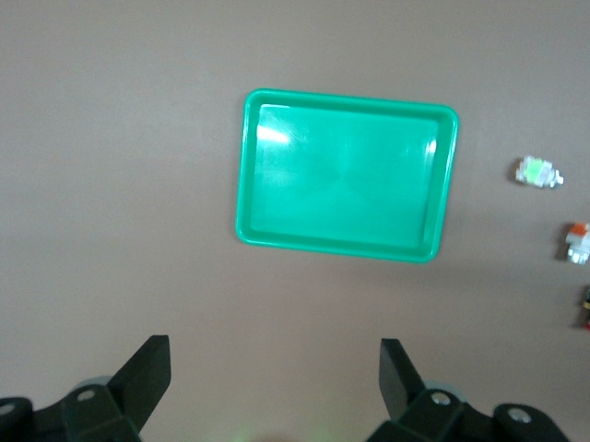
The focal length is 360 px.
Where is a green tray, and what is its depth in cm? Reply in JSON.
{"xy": [345, 175], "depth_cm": 59.5}
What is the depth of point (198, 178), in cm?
60.9
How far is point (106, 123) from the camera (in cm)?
60.1
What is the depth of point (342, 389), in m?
0.663
